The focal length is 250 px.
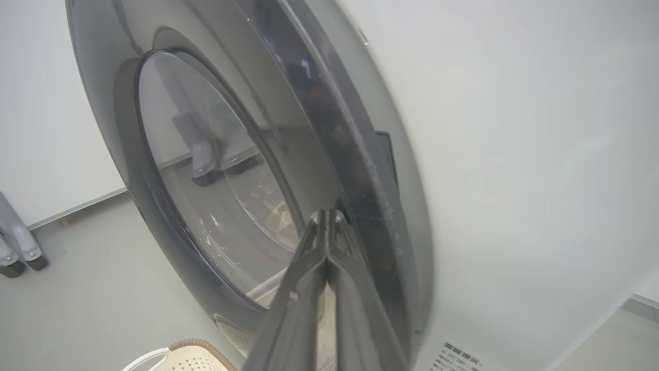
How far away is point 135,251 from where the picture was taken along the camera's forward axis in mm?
882

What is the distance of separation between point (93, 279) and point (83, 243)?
232mm

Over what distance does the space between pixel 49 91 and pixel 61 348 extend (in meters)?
0.789

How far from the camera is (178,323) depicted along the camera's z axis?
0.655 m

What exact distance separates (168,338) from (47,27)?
1000mm

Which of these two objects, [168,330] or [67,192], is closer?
[168,330]

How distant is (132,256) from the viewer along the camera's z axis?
860mm

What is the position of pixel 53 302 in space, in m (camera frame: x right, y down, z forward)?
(-0.801, 0.349, 0.697)

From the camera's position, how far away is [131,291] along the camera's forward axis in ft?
2.426

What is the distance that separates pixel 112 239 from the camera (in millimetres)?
934

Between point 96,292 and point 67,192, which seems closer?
point 96,292

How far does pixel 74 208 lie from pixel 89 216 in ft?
0.268

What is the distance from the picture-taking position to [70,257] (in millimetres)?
850

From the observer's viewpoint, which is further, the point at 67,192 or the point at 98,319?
the point at 67,192

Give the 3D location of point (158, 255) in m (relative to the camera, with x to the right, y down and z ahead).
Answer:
(-0.580, 0.251, 0.861)

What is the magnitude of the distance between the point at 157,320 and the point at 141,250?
1.085 ft

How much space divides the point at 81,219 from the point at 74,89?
533mm

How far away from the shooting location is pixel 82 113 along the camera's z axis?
892 mm

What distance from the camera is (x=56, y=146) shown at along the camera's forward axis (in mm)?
868

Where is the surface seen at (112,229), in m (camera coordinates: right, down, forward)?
(-0.854, 0.184, 0.986)

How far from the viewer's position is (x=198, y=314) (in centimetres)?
68.0
